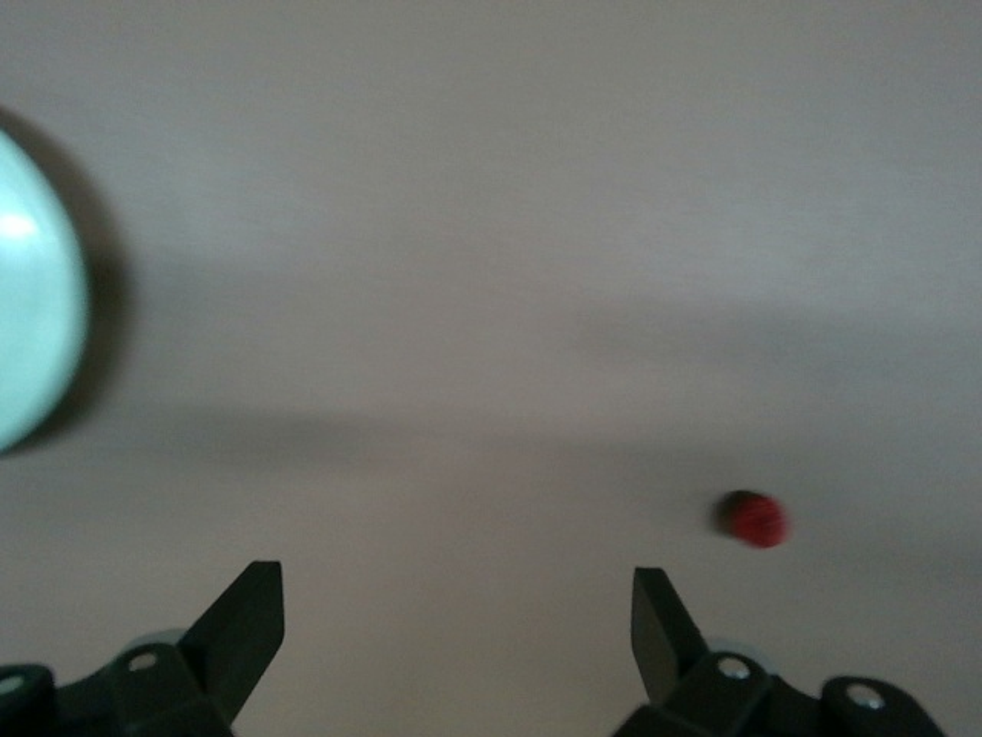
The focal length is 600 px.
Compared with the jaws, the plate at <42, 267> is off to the left.
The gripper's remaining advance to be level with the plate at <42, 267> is 6 inches.
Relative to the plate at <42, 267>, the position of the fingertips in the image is lower.
